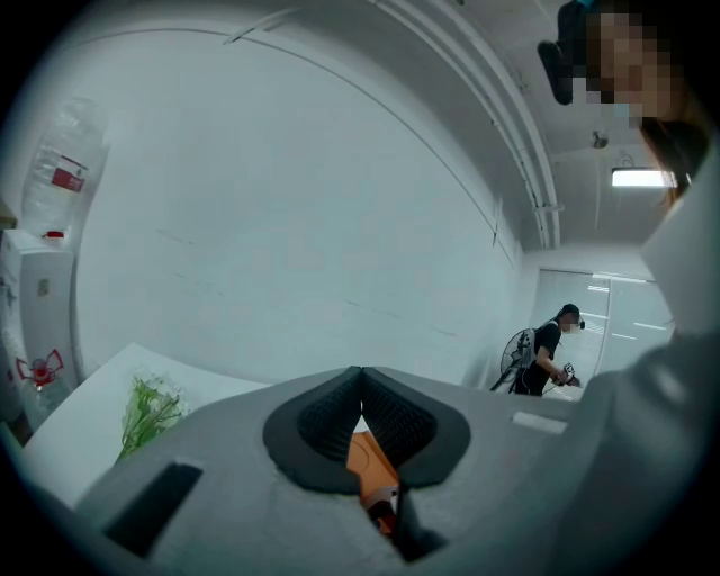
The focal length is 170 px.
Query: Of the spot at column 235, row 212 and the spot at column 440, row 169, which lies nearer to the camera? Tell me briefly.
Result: The closer one is the spot at column 235, row 212.
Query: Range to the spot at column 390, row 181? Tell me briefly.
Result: I'd say 779 mm.
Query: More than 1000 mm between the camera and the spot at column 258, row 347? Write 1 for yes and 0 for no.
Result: 0
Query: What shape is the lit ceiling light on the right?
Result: It is a long, thin rectangle.
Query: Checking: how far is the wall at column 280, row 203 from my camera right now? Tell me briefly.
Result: Roughly 565 mm from the viewpoint.
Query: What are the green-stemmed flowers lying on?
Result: A white tabletop
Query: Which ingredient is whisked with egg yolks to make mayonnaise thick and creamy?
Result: Oil
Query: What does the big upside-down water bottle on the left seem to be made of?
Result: It seems to be made of clear plastic.
